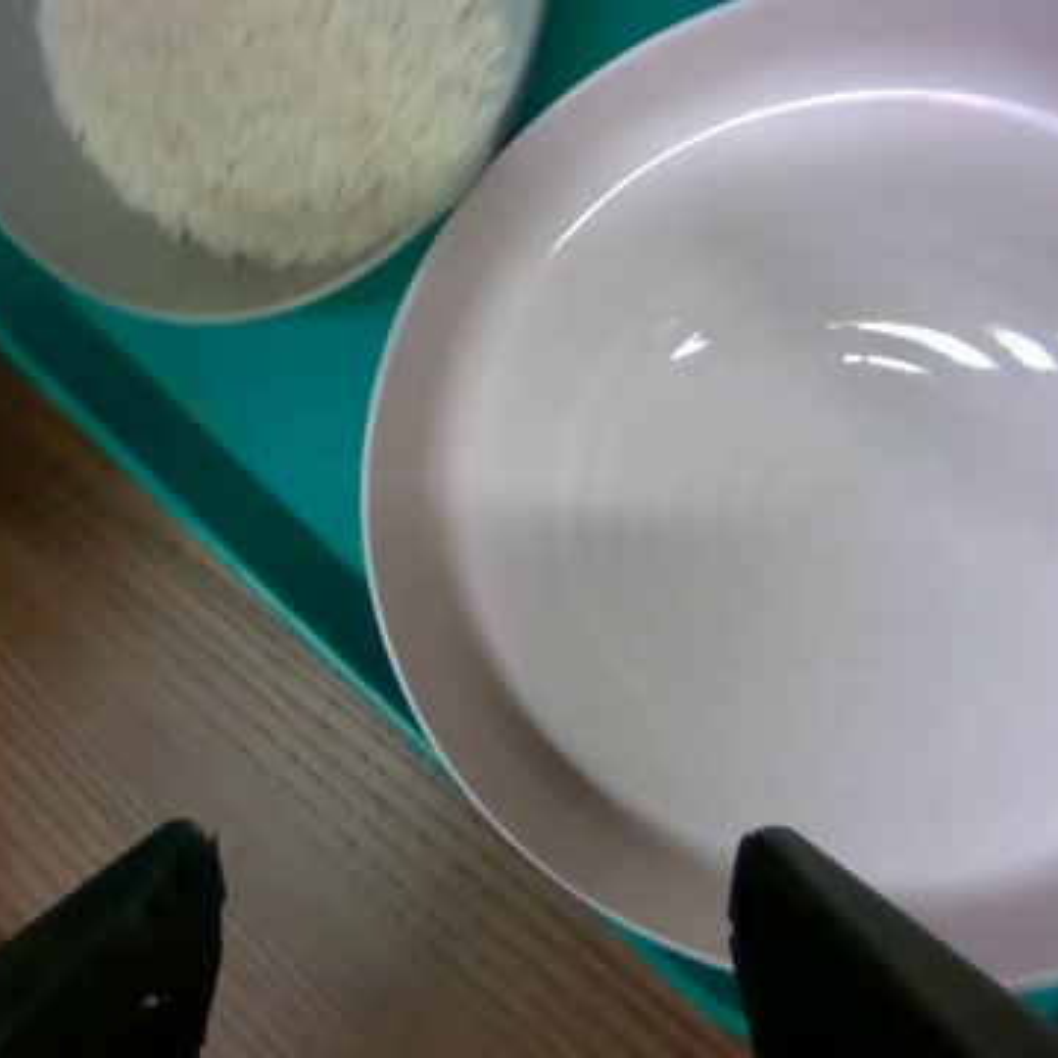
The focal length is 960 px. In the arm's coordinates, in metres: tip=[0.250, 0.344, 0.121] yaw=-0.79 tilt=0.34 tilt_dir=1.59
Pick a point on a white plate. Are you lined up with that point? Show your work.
White plate: at (897, 439)
Going straight down, the gripper lands at: (609, 585)
Gap right in the image: about 0.055 m
Gap up in the image: about 0.033 m
Image right, in the arm's axes = (cos(yaw), sin(yaw)) = (cos(-0.79), sin(-0.79)) = (0.704, -0.710)
Image up, in the arm's axes = (-sin(yaw), cos(yaw)) = (0.710, 0.704)
Move = gap right * image right + gap up * image up = 0.055 * (0.704, -0.710) + 0.033 * (0.710, 0.704) = (0.062, -0.016) m
Goal = tip + move = (0.250, 0.344) + (0.062, -0.016) = (0.312, 0.328) m
Length of the move = sqrt(0.062^2 + (-0.016)^2) = 0.064 m
Lined up (within 0.02 m)? 0.064 >= 0.02, so no
